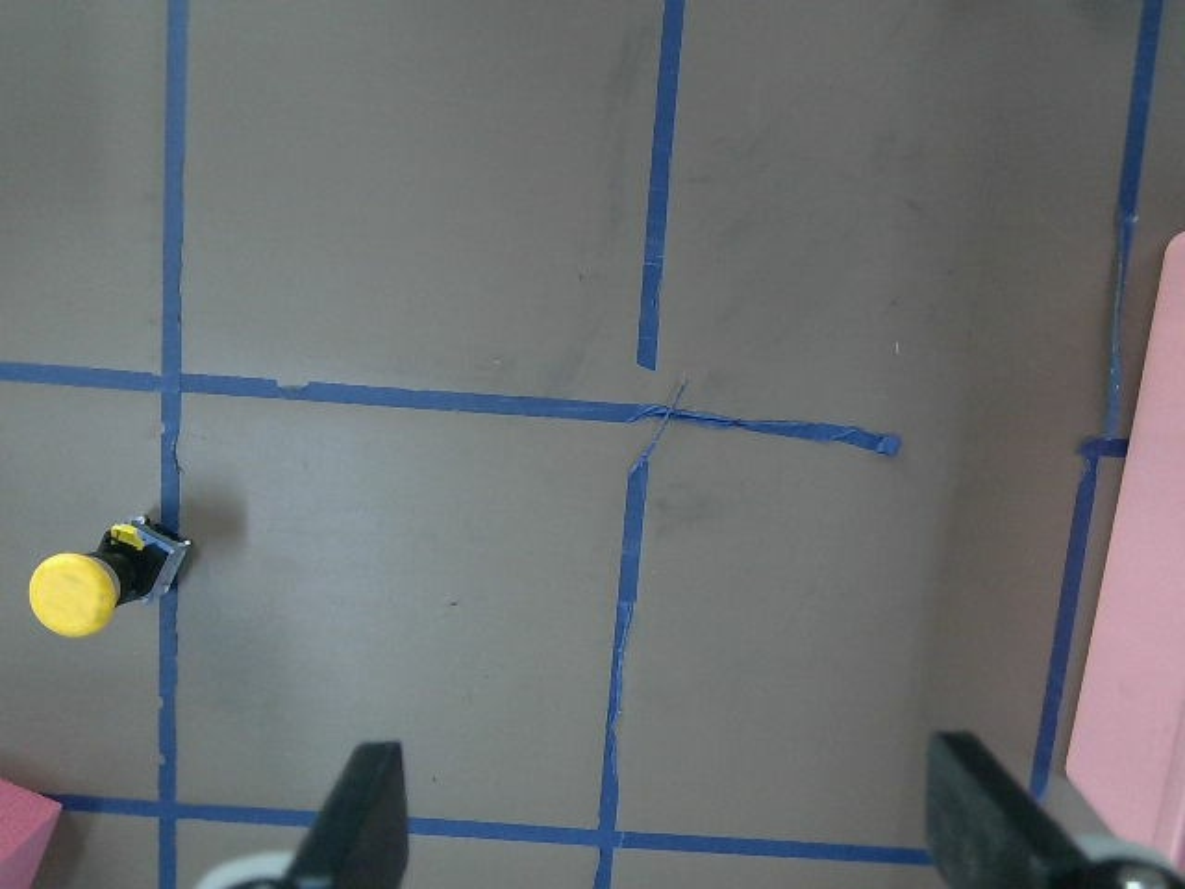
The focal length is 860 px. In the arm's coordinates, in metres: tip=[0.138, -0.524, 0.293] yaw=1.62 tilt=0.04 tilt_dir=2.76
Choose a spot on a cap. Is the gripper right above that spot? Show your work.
Cap: at (71, 588)
Going straight down, the gripper lands at: (616, 517)
Gap right in the image ~ -0.243 m
Gap up in the image ~ -0.013 m
Image right, in the arm's axes = (cos(yaw), sin(yaw)) = (cos(1.62), sin(1.62)) = (-0.049, 0.999)
Image up, in the arm's axes = (-sin(yaw), cos(yaw)) = (-0.999, -0.049)
Move = gap right * image right + gap up * image up = -0.243 * (-0.049, 0.999) + (-0.013) * (-0.999, -0.049) = (0.025, -0.242) m
Target = tip + move = (0.138, -0.524) + (0.025, -0.242) = (0.163, -0.766) m
Distance to move = sqrt(0.025**2 + (-0.242)**2) = 0.243 m
Lined up (within 0.02 m)? 0.243 >= 0.02, so no
